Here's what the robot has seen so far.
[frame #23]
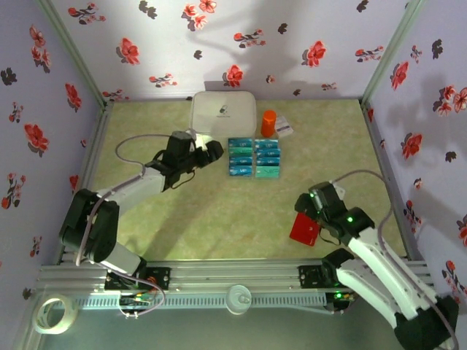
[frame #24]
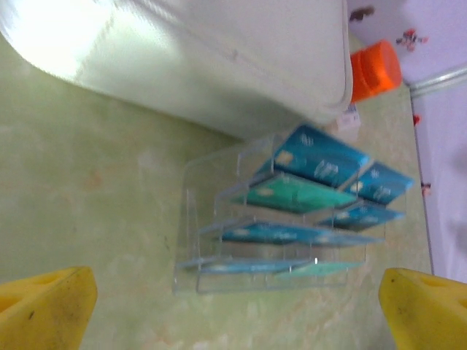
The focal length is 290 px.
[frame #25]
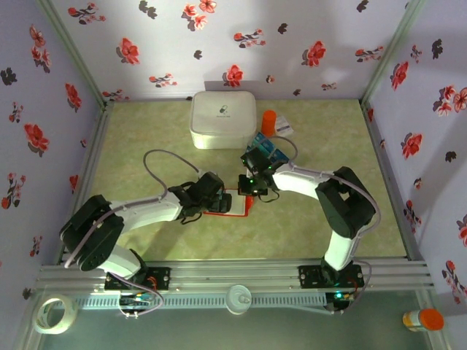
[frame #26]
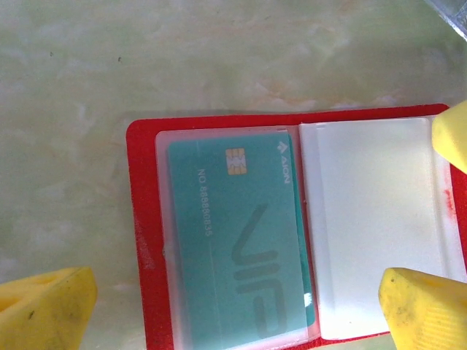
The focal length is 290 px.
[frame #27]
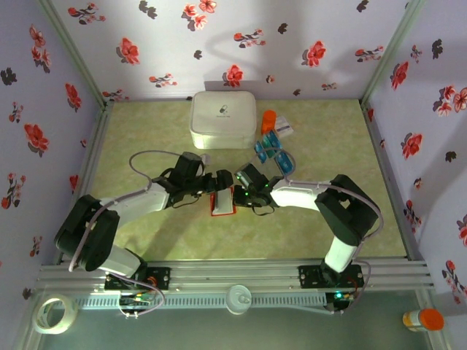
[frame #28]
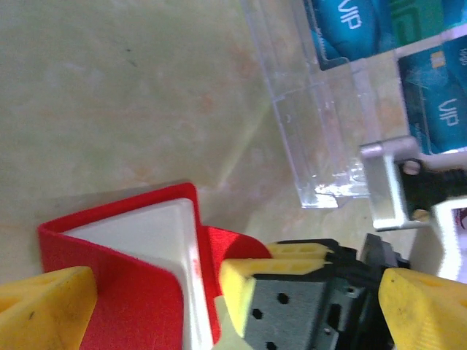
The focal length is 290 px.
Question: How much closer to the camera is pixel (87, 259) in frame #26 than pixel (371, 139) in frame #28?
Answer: 12.6 centimetres

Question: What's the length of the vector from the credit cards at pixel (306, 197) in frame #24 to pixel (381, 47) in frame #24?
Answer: 18.4 centimetres

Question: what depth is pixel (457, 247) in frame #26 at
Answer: 13.9 centimetres

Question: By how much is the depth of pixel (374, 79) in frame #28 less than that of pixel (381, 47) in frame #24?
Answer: 5.5 centimetres

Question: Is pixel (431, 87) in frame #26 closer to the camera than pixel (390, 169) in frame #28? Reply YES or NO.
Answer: NO

